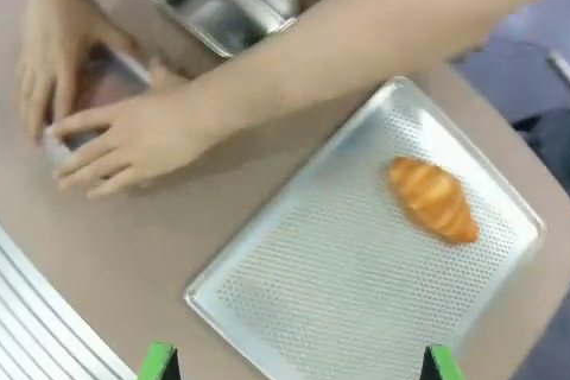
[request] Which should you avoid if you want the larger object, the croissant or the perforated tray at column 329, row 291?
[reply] The croissant
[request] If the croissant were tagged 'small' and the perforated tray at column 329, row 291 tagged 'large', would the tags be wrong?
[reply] No
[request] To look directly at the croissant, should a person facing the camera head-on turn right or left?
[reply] Left
